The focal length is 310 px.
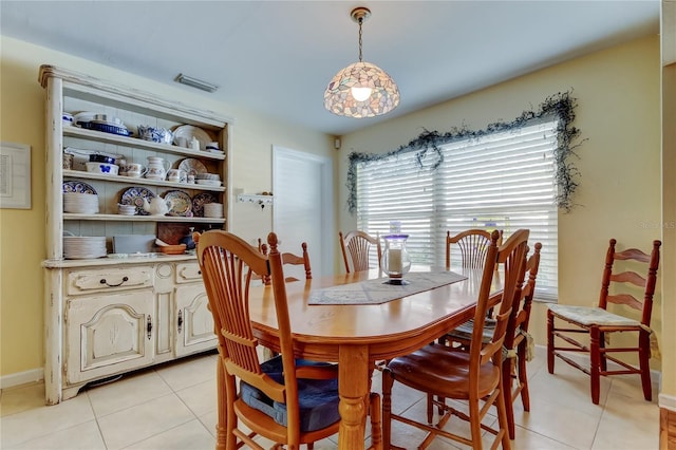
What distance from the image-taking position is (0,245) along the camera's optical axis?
221cm

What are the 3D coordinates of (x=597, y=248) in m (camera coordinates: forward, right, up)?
(2.52, 2.08, -0.19)

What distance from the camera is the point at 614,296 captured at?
7.73 feet

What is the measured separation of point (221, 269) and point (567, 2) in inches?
101

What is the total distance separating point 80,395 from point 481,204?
11.9ft

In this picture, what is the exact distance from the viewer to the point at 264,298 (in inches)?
60.4

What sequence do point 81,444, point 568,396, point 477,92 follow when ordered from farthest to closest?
point 477,92 > point 568,396 > point 81,444

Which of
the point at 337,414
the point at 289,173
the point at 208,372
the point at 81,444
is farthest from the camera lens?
the point at 289,173

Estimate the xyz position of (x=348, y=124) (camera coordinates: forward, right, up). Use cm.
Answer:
(414, 13, 133)

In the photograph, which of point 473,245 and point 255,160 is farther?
point 255,160

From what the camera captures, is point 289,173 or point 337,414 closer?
point 337,414

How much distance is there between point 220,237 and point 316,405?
0.65 m

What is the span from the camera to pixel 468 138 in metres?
3.24

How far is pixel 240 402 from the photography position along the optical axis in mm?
1211

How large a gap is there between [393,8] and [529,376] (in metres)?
2.76

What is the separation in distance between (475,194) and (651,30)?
167cm

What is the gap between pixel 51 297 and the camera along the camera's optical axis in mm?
2064

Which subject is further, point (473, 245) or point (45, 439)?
point (473, 245)

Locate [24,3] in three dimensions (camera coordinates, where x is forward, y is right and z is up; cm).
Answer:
(192, -192, 135)

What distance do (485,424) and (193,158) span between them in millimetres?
3182

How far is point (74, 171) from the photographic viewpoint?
227cm

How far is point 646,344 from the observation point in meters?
2.01

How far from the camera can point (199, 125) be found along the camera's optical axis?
10.1 ft
